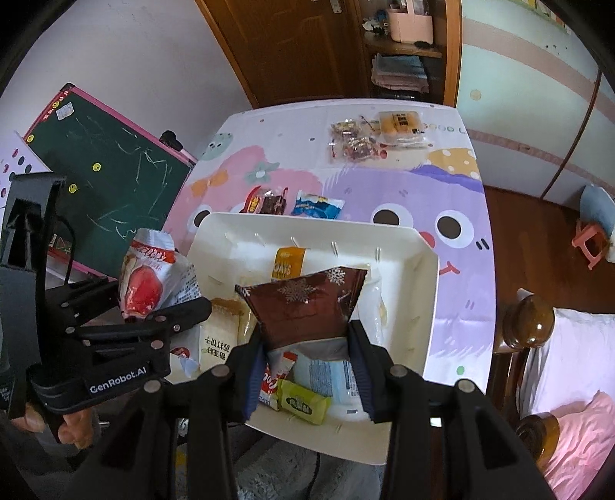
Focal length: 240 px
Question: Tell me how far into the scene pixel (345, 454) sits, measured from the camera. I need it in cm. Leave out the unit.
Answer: 17

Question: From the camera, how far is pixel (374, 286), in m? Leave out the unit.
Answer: 0.24

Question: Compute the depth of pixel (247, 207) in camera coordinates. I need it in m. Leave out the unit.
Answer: 0.40

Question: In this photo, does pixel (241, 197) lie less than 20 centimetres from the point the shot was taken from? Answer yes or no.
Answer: No

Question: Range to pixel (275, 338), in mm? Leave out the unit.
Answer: 107

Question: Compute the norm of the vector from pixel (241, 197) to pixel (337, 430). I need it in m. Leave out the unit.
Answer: 0.42

